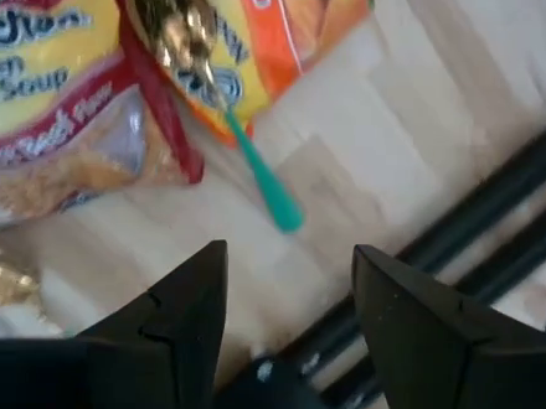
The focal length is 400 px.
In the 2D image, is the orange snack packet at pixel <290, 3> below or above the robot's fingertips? above
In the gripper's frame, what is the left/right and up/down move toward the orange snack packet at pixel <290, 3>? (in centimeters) 0.7 to the right and 7.2 up
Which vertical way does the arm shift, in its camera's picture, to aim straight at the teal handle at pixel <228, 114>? up
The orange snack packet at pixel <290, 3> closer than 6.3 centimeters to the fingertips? no
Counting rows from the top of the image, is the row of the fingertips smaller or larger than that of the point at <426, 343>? smaller
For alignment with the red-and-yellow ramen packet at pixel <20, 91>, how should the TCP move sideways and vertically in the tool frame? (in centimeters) 10.8 to the left and 3.6 up
